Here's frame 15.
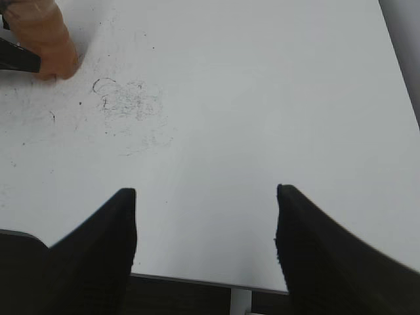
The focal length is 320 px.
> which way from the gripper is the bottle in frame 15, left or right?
left
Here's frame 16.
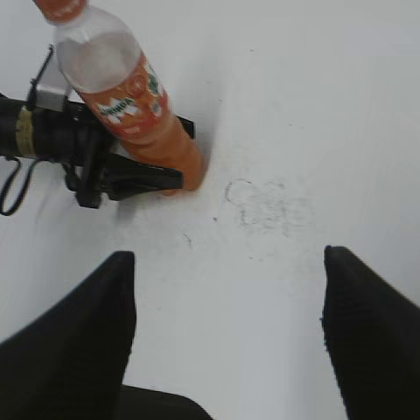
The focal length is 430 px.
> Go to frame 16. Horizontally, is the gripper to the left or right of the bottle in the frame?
right
